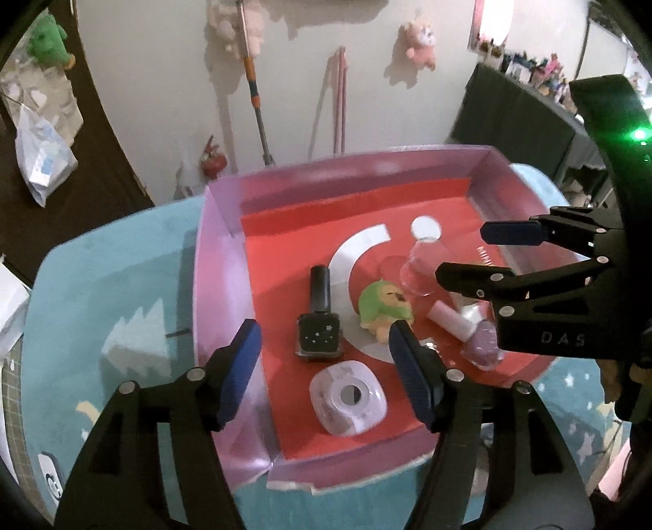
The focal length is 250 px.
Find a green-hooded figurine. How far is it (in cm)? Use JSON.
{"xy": [383, 304], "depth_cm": 16.7}
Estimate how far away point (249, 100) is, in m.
0.894
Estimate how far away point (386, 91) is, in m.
0.992
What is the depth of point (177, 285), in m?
0.216
